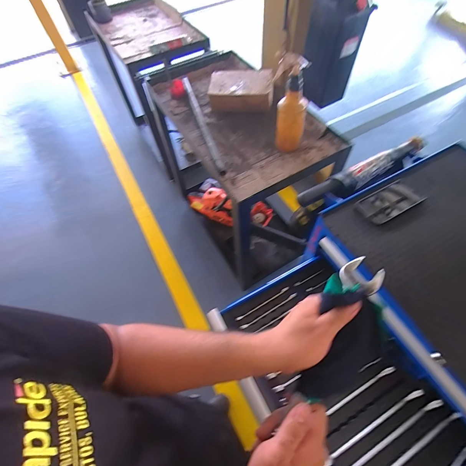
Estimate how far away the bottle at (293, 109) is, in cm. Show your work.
Edge pixels: (291, 53), (288, 152)
Physical span ≈ 30.9 cm
Apparent span = √((291 - 288)² + (152 - 53)²) = 99 px
Focal length ≈ 260 px
Depth = focal length × physical span / apparent span = 260 × 30.9 / 99 = 81.2 cm
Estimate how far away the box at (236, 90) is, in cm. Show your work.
Edge pixels: (207, 91), (273, 90)
Physical span ≈ 26.7 cm
Apparent span = √((273 - 207)² + (91 - 90)²) = 66 px
Depth = focal length × physical span / apparent span = 260 × 26.7 / 66 = 105.2 cm
